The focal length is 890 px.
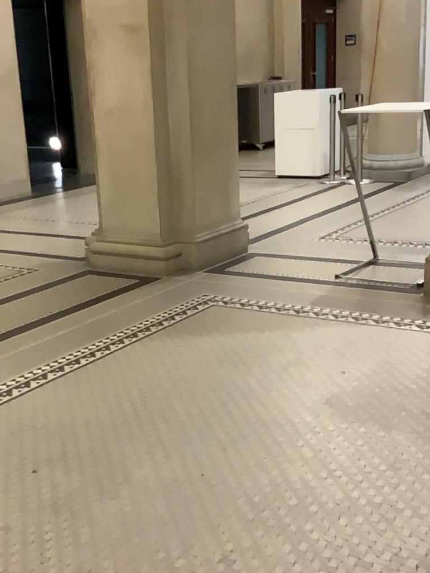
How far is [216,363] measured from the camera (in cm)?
441

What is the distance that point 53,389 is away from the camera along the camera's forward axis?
418 cm

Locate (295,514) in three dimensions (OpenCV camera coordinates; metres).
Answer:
(0.27, 0.76, 2.96)

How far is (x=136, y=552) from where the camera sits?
276 centimetres

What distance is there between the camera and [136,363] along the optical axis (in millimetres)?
4460

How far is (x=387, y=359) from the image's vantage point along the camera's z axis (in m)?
4.40

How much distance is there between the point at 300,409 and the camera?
3.82 meters

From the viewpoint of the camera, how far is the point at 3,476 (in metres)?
3.31

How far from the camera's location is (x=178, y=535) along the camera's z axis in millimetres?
2852

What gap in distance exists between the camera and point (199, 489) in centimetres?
316
